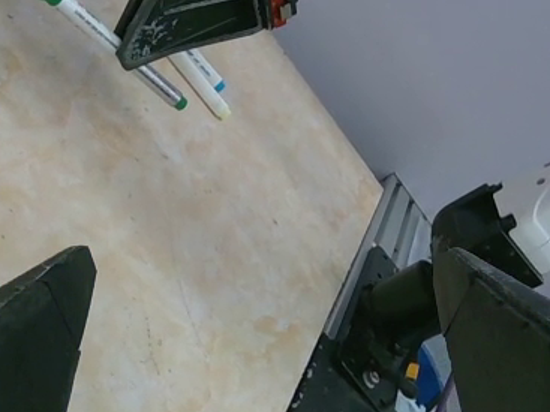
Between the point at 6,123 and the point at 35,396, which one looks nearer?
the point at 35,396

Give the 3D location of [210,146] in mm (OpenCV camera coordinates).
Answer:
(-52, -48, 472)

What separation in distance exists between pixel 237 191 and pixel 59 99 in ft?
0.53

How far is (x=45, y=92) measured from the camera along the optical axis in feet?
1.15

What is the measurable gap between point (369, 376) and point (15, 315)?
0.38 meters

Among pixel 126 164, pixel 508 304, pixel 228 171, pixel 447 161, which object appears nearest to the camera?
pixel 508 304

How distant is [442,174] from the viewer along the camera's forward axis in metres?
0.79

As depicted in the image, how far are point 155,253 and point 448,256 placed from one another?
24.4 centimetres

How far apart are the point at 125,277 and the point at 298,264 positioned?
19.0cm

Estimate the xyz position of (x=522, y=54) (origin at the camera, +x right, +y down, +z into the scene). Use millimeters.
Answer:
(296, -181, 700)

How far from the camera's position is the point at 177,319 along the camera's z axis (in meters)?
0.34

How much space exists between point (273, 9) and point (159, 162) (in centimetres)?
14.4

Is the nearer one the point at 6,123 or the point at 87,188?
the point at 6,123

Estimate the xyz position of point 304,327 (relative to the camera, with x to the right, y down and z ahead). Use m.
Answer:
(0.022, 0.091, 0.446)

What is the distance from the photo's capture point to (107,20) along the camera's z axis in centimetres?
44.4

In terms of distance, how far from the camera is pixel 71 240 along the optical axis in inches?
12.17

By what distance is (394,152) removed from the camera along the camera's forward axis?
79.3 cm

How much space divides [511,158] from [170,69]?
47.6 cm

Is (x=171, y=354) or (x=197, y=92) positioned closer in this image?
(x=171, y=354)

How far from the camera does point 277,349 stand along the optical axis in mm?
404

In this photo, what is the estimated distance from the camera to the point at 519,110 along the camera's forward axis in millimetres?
726

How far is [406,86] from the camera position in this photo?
75.3 centimetres

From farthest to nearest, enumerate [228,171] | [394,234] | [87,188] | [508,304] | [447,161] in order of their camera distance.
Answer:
[447,161]
[394,234]
[228,171]
[87,188]
[508,304]
